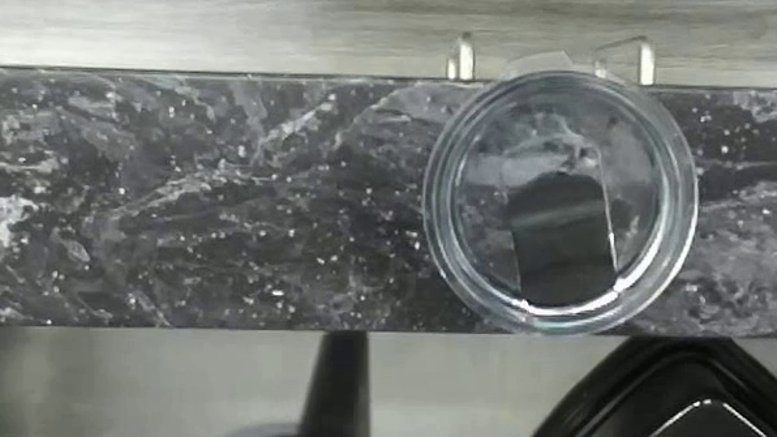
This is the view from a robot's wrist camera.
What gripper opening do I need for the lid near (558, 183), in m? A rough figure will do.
0.09 meters.
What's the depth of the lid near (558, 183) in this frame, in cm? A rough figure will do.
31 centimeters.
